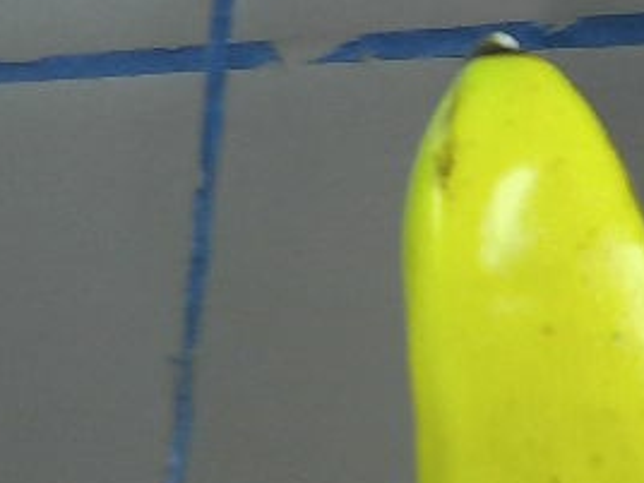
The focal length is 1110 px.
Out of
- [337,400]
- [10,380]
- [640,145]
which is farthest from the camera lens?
[10,380]

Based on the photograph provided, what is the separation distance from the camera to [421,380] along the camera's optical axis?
0.133m

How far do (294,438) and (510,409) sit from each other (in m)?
0.257

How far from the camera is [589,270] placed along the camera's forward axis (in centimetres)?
12.6

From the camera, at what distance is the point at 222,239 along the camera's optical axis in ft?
1.316

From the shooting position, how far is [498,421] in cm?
12.3

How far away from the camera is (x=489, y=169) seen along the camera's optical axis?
0.441 feet

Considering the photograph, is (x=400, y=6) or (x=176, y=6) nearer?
(x=400, y=6)

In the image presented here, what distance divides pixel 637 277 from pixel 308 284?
0.254m

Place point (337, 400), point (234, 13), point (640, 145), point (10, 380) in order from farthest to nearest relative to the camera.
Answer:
point (10, 380)
point (234, 13)
point (337, 400)
point (640, 145)

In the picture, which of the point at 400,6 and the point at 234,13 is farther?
the point at 234,13

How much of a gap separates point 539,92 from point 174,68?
0.296 metres

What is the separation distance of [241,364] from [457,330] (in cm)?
26.6

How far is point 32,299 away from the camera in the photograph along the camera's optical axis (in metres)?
0.447

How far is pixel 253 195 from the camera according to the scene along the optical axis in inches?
15.60

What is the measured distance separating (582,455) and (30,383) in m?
0.352

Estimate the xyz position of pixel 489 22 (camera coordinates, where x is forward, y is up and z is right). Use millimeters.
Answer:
(353, 71, 53)

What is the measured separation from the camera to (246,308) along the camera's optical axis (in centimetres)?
39.1

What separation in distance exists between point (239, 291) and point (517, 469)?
27.8cm

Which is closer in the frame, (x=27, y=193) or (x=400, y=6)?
(x=400, y=6)

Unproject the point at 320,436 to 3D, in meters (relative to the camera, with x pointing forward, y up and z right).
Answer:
(0.369, -0.063, 0.000)

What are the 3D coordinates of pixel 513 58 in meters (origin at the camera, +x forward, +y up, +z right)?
(0.146, 0.024, 0.025)

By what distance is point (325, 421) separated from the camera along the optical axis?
1.209 feet
